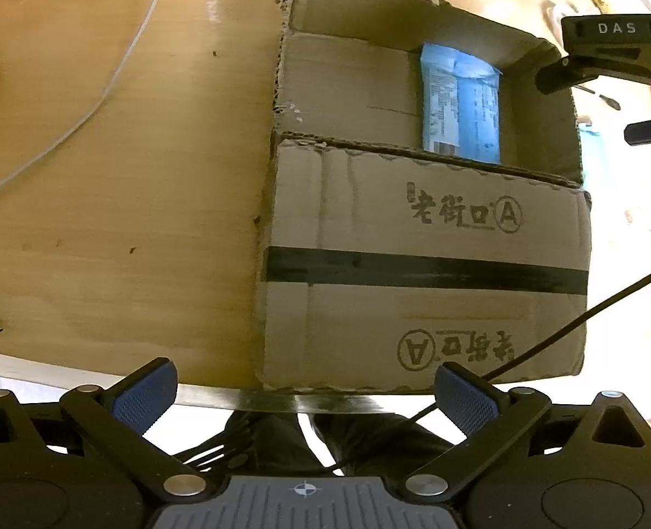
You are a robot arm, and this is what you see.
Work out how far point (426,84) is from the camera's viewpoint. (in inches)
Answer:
Point (426,84) sits about 12.2 inches away.
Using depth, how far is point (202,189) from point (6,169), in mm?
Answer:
About 173 millimetres.
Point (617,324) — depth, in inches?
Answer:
Roughly 14.3 inches.
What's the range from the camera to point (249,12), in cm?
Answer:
Maybe 30.0 centimetres.
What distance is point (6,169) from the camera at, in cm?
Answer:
25.1 centimetres, roughly.
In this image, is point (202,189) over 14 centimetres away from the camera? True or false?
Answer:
true
